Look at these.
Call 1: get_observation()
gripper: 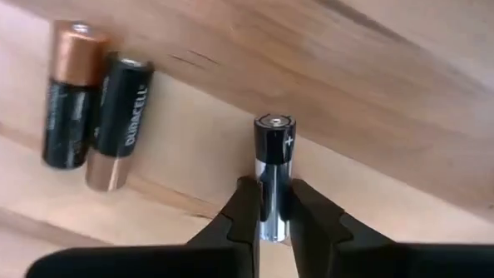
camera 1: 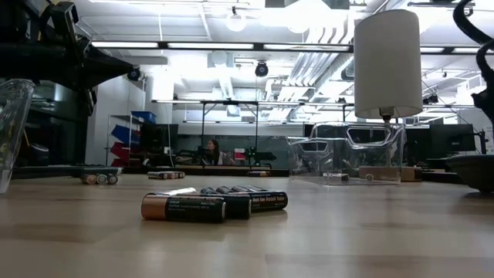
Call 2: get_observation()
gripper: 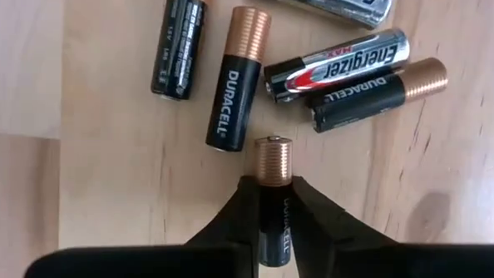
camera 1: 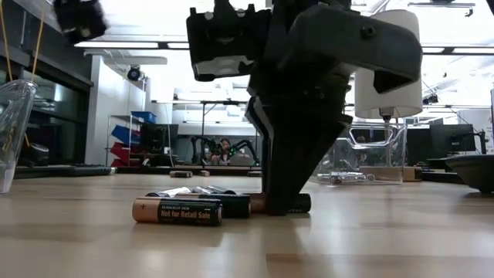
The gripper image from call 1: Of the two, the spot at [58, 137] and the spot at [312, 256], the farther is the spot at [58, 137].
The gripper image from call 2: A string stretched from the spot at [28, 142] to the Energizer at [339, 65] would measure 105 mm.
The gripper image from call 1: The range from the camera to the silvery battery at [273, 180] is 97 mm.
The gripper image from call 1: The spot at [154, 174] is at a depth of 113 mm.
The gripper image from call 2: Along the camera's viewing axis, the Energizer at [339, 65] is 85 mm out.
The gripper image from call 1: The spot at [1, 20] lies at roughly 89 mm from the camera.
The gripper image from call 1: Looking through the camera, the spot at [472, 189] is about 113 mm away.
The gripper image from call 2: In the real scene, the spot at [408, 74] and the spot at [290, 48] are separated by 39 mm, point to point.
